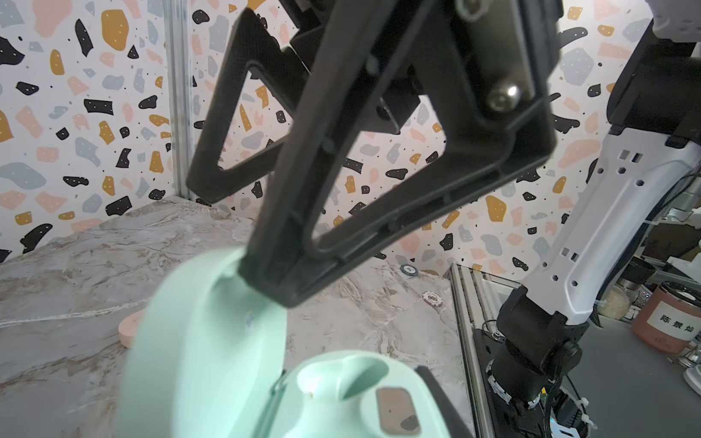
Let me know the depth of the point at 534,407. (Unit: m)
Around 0.386 m.

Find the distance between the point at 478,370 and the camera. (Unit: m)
Around 0.425 m.

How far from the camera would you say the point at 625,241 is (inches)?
Around 11.3 in.

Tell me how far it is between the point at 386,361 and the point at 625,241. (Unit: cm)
Around 33.6 cm.

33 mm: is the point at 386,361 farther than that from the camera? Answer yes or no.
Yes.

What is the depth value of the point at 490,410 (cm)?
Around 37.3 cm.

